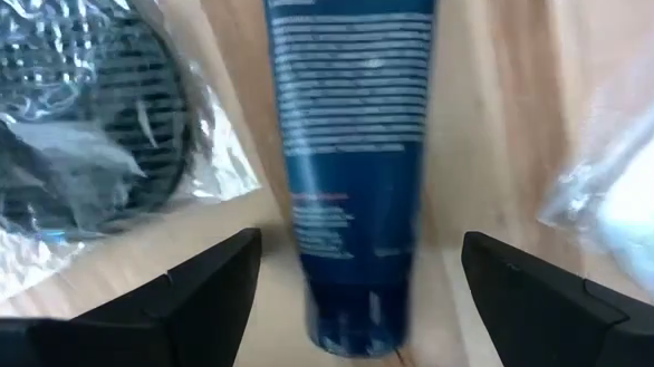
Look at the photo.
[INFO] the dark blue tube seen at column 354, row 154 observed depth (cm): 8.3
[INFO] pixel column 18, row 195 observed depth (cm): 9.4
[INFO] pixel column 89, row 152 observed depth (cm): 9.0
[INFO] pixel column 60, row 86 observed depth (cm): 8.4
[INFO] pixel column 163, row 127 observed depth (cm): 9.1
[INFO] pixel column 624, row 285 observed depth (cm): 11.8
